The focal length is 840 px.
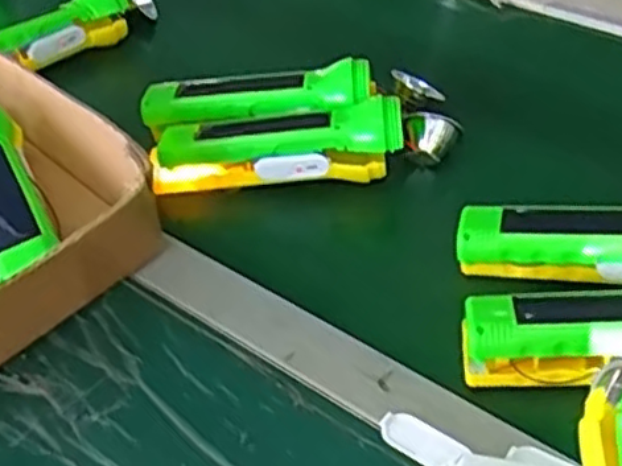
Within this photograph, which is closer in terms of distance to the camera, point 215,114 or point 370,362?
point 370,362

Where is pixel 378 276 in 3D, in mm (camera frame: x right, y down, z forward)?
(51, 33, 634)

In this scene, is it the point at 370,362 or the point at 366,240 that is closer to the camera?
the point at 370,362

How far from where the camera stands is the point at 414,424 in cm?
42.3

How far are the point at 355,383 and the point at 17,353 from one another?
0.625 ft

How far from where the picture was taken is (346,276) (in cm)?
62.7

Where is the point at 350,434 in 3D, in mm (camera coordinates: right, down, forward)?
(20, 102, 422)

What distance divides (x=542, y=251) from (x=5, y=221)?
1.018ft

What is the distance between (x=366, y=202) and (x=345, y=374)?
0.179m

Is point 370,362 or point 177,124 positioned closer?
point 370,362

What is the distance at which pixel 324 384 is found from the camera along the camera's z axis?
448mm

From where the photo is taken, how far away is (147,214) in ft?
1.648

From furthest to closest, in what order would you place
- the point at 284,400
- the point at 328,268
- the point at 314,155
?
the point at 328,268 → the point at 314,155 → the point at 284,400

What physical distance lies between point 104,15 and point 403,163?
32.3 centimetres

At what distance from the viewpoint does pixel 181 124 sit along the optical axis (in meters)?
0.598

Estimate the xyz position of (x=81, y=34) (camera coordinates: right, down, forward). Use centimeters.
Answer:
(-19.7, -17.0, 73.1)

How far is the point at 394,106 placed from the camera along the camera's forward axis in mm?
557

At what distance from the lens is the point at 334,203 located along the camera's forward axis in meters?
0.591

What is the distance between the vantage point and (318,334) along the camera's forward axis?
0.466 m

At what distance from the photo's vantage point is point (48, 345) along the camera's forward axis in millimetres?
483

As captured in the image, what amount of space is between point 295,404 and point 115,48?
17.71 inches

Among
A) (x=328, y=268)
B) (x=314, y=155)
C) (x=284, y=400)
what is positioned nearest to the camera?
(x=284, y=400)

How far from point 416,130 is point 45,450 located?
0.318 m
